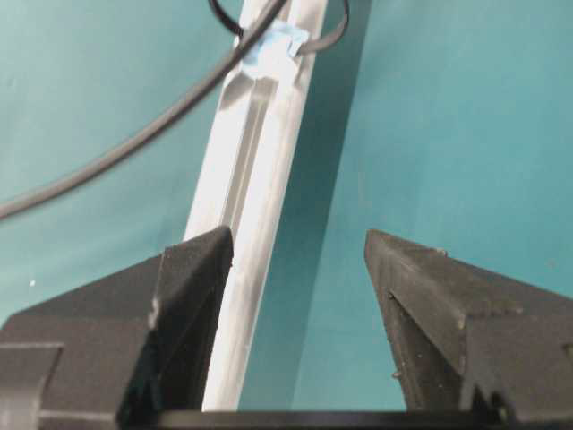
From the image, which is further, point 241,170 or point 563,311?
point 241,170

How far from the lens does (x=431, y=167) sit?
0.767 feet

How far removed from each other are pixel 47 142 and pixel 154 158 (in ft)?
0.129

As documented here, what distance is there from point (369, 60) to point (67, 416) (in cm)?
20.6

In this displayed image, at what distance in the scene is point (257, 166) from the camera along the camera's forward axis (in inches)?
7.83

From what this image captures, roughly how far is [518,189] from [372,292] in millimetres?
76

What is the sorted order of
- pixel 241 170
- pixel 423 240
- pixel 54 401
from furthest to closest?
pixel 423 240 → pixel 241 170 → pixel 54 401

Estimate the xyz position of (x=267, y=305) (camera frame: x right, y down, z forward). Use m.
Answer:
(-0.006, 0.030, 0.214)

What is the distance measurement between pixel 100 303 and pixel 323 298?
0.141 metres

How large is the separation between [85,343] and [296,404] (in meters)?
0.147

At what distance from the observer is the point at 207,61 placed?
22.9cm

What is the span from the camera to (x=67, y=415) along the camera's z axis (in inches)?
2.46

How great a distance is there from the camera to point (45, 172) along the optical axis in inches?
8.37

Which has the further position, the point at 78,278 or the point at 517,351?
the point at 78,278

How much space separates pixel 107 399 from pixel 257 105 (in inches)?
6.02

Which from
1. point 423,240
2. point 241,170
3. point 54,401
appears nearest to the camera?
point 54,401

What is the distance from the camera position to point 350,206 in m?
0.226

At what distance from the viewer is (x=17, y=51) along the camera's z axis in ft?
0.720

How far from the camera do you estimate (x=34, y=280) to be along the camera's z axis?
20.4 cm

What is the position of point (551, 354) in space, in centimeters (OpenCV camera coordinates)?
(3.4, 1.6, 7.2)

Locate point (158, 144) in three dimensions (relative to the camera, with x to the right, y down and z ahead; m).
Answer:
(-0.047, -0.030, 0.220)

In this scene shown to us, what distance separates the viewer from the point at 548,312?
8.2 centimetres

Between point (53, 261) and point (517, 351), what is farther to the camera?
point (53, 261)
